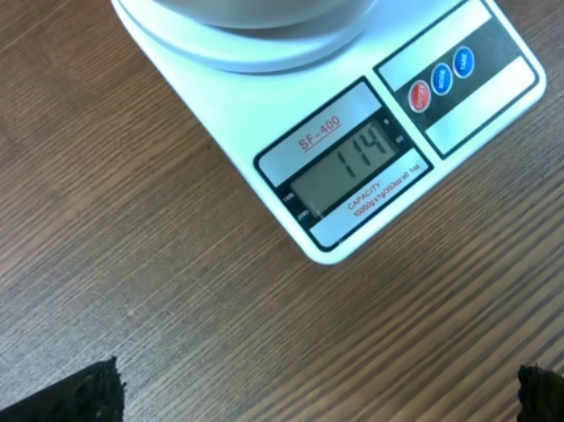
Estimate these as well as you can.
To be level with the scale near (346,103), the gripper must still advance 13.6 cm.
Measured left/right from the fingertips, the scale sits 0.7 cm to the right.
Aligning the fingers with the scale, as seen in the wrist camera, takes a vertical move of 4.1 cm up.
